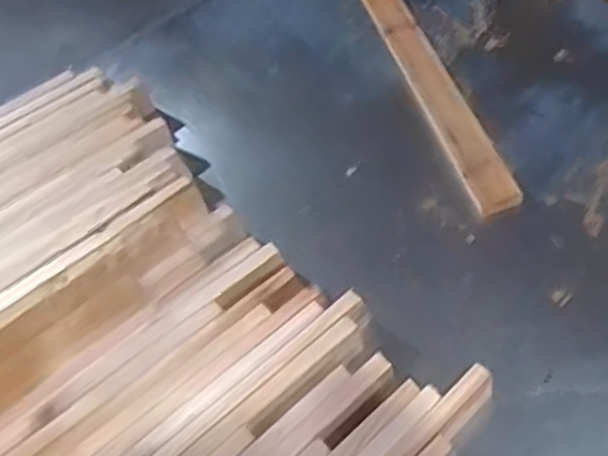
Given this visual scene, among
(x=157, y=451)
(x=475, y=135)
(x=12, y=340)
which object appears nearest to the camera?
(x=157, y=451)

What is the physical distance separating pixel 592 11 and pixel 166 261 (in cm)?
64.6

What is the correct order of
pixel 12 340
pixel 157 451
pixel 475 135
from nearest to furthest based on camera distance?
pixel 157 451 < pixel 12 340 < pixel 475 135

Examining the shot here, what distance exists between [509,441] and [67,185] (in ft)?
1.844

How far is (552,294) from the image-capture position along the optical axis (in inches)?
26.64

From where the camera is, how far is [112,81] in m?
1.013

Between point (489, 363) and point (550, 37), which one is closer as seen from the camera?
point (489, 363)

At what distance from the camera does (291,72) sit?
95.1cm

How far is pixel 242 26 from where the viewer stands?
1035 millimetres

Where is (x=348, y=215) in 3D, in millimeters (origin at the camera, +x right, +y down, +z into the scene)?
(54, -15, 805)

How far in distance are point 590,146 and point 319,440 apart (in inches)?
17.48

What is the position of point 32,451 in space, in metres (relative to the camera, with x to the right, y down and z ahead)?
(-0.217, 0.184, 0.681)

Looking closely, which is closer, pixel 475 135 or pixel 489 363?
pixel 489 363

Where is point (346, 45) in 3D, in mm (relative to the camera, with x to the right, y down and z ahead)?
(60, -257, 965)

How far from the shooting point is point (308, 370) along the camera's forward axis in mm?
652

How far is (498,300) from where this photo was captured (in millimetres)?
698

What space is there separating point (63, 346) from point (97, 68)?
451 millimetres

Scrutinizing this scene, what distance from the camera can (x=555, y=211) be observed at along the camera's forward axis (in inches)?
28.87

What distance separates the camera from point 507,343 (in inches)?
26.36

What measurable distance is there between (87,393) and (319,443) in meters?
0.221

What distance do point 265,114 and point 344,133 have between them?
0.113m

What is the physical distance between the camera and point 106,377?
0.704 metres
